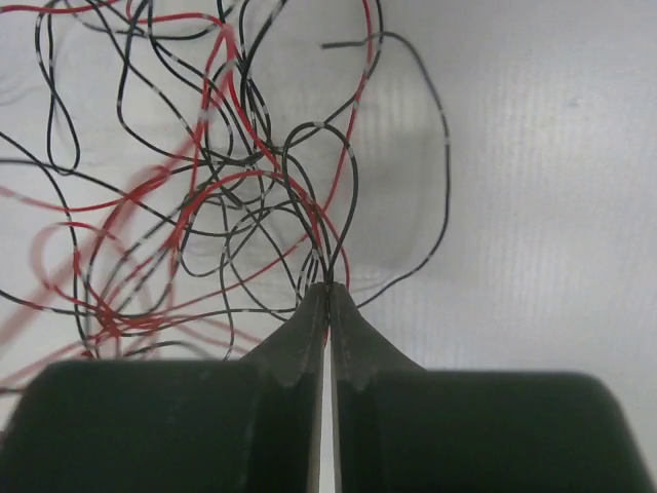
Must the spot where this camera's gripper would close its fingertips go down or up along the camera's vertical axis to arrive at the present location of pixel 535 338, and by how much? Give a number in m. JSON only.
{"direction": "down", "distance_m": 0.020}

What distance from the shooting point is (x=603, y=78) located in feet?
0.450

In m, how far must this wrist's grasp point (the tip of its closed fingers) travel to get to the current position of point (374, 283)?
0.041

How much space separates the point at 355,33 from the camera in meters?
0.151

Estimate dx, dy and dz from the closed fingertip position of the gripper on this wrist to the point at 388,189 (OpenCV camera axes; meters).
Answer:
(0.026, -0.044, 0.019)

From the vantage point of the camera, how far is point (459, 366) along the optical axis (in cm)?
18.7

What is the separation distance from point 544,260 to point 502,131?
55 millimetres

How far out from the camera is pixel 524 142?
15.0 centimetres

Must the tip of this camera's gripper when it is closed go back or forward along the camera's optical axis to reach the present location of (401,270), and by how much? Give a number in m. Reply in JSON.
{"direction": "forward", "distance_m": 0.029}

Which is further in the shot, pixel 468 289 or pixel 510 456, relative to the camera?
pixel 468 289

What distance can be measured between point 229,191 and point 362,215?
0.208ft

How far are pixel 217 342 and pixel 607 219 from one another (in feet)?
0.625

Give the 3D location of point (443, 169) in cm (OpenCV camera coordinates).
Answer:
(4.6, -3.3, 16.0)

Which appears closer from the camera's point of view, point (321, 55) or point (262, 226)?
point (321, 55)

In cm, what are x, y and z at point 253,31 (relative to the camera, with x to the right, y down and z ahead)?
(-3.1, -8.9, 16.0)

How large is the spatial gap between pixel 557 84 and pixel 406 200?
0.068m

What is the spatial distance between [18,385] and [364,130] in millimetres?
292

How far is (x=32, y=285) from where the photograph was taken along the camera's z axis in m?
0.239

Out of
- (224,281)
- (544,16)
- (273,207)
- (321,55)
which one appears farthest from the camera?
(224,281)

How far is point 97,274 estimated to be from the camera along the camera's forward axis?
0.223 metres

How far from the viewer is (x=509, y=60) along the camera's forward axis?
0.466 feet

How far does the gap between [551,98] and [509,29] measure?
2.8cm

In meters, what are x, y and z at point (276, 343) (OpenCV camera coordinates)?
(-0.012, 0.021, 0.090)

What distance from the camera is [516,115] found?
147 millimetres

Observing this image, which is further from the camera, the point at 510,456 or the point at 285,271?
the point at 285,271

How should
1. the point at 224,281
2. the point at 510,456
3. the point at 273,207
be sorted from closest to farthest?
the point at 510,456 → the point at 273,207 → the point at 224,281

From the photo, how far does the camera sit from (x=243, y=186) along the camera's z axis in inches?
7.22
